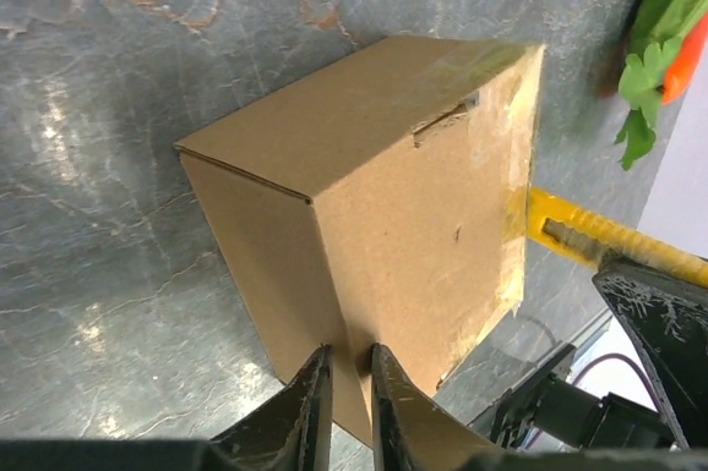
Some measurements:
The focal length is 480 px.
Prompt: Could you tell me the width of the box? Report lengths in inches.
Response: approx. 4.5 inches

